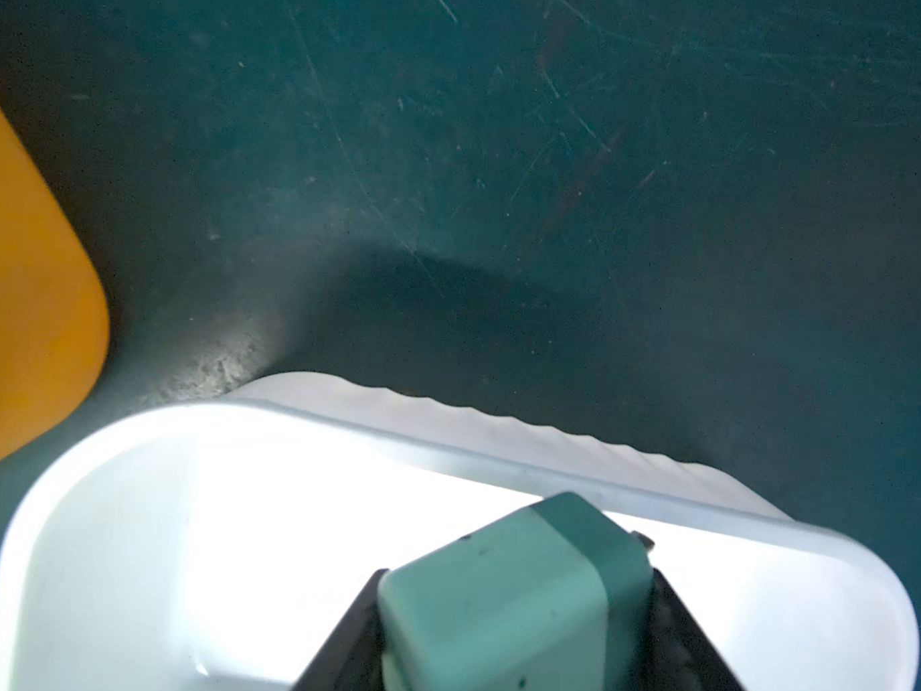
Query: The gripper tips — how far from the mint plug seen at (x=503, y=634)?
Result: 1 inch
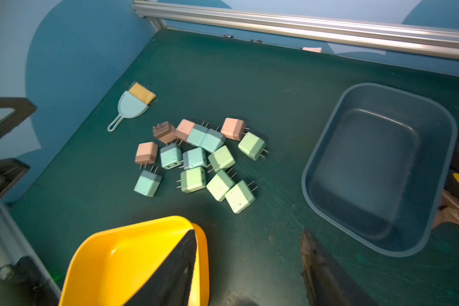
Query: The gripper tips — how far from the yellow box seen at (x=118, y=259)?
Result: 16 inches
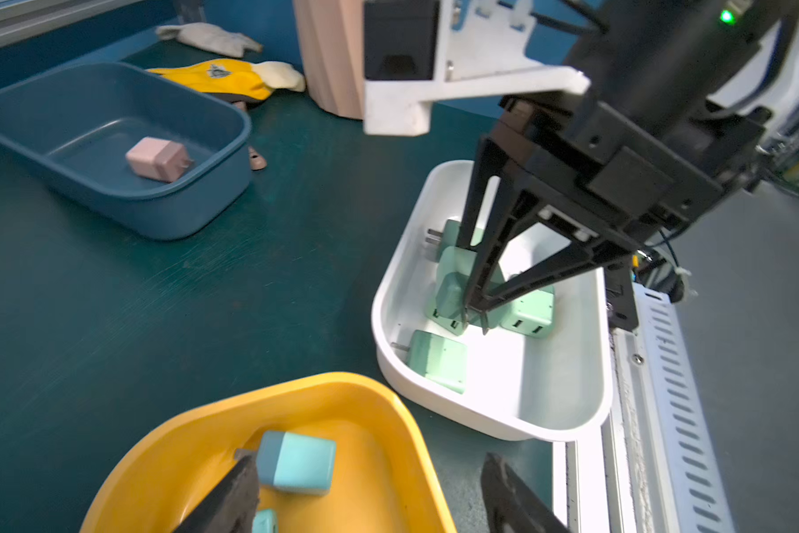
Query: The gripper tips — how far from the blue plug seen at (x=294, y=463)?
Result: 4 inches
